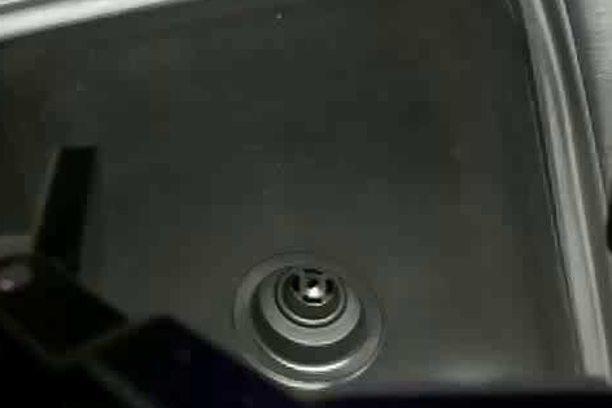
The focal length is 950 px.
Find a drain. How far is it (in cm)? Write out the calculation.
Location: (305, 308)
Edges: (235, 321), (380, 321)
Size in the image = 380 − 235 = 145 px
Real size ≈ 10.9 cm
Depth = focal length × real size / size in the image = 950 × 10.9 / 145 = 71.4 cm
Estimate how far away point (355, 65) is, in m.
0.64
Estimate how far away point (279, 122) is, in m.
0.67
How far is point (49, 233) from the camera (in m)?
0.13
